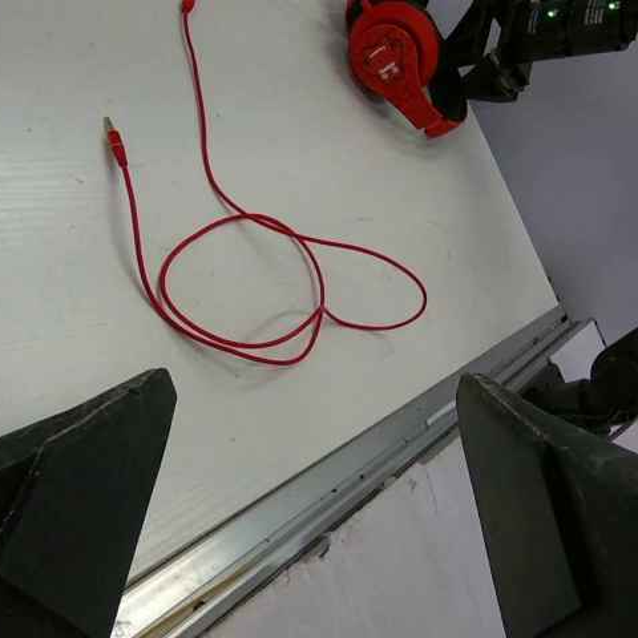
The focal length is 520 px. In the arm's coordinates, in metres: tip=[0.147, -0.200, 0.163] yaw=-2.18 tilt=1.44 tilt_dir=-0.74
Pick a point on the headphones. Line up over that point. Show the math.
Headphones: pixel (392, 36)
Where the gripper would land: (102, 468)
Gap right in the picture ≈ 0.144 m
Gap up in the picture ≈ 0.394 m
Picture right, in the arm's axes = (cos(yaw), sin(yaw)) = (cos(-2.18), sin(-2.18)) = (-0.572, -0.820)
Picture up, in the arm's axes = (-sin(yaw), cos(yaw)) = (0.820, -0.572)
Move = gap right × picture right + gap up × picture up = 0.144 × (-0.572, -0.820) + 0.394 × (0.820, -0.572) = (0.241, -0.343) m
New position = tip + move = (0.147, -0.200) + (0.241, -0.343) = (0.388, -0.543) m
Length of the move = √(0.241² + (-0.343)²) = 0.419 m
Already lined up (within 0.02 m)? 0.419 ≥ 0.02, so no
